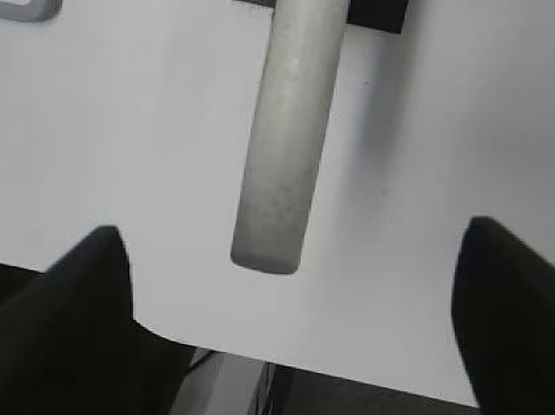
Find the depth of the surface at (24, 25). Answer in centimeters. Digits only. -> 31.0
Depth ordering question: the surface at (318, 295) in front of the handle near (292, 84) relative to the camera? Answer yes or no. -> No.
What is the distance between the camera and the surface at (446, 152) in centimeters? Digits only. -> 31.6
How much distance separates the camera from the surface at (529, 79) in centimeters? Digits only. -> 30.0
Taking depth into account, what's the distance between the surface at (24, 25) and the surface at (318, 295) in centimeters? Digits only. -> 20.1
